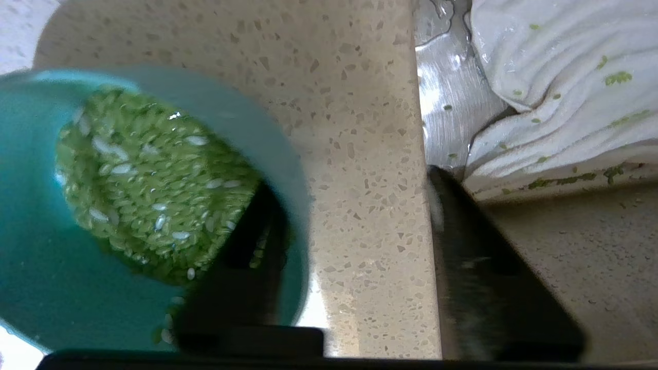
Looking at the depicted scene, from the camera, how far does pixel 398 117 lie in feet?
0.421

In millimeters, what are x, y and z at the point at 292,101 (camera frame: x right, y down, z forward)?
(-14, -33, 128)

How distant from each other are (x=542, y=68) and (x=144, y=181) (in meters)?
0.323

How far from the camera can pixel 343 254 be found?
0.150 metres

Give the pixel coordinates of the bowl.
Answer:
(41, 288)

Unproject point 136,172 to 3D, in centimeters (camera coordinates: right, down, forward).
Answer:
(-7.9, -0.6, 13.7)

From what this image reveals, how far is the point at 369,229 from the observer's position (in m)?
0.145

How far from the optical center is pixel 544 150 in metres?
0.312

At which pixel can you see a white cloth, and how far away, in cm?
(560, 103), 30.0 cm

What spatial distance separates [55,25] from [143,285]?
0.348 feet

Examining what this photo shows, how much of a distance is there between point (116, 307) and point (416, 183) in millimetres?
133

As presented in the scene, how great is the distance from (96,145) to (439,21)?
277 mm

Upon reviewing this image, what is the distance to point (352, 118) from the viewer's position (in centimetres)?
13.0

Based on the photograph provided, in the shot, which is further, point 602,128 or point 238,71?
point 602,128

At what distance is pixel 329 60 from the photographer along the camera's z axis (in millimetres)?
121

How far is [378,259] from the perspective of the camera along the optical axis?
149mm

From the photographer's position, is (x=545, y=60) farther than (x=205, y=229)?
Yes

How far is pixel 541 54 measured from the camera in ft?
0.941

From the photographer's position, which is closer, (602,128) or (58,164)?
(58,164)
